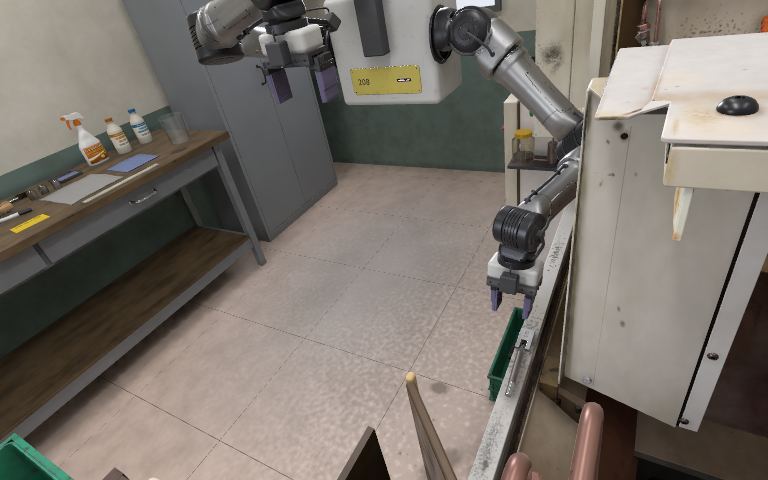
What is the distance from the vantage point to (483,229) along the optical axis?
273.4 centimetres

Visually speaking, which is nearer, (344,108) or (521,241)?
(521,241)

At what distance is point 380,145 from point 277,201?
3.730 feet

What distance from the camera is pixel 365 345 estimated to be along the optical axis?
2092 mm

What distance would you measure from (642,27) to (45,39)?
8.546 ft

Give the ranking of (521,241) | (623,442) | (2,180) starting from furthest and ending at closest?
(2,180) > (623,442) > (521,241)

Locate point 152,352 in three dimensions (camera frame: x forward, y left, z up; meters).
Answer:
(2.320, 1.255, -0.610)

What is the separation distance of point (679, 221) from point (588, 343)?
0.473 metres

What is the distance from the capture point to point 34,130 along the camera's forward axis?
2145 millimetres

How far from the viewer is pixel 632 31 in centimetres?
102.8

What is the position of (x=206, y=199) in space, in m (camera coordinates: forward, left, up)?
(3.074, 1.275, 0.291)

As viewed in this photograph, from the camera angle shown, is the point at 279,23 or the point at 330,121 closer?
the point at 279,23

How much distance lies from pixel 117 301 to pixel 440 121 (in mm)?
2486

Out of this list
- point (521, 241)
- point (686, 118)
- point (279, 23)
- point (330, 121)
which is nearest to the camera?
point (686, 118)

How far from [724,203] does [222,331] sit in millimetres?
2304

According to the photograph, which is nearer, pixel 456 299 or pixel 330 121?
pixel 456 299

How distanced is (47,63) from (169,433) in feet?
6.274

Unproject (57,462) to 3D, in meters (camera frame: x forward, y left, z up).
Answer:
(1.845, 1.407, -0.959)

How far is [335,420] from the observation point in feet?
5.828

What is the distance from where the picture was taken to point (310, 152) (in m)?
3.300

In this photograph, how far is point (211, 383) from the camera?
2.063 meters

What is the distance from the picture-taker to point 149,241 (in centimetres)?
274.7

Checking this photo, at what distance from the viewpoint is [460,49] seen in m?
0.994
